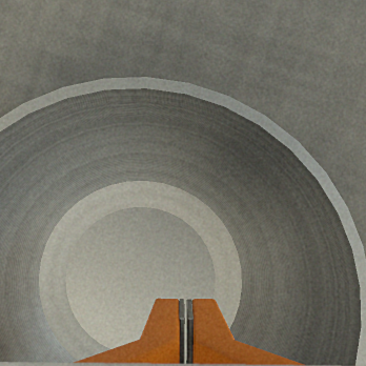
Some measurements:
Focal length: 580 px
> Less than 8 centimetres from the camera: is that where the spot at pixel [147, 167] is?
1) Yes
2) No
2
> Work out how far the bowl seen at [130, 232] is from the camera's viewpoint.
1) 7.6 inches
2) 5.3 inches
1
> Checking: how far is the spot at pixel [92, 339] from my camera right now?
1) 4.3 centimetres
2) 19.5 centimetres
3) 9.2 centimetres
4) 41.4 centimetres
2
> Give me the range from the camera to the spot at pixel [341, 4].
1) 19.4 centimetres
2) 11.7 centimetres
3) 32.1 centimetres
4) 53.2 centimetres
1
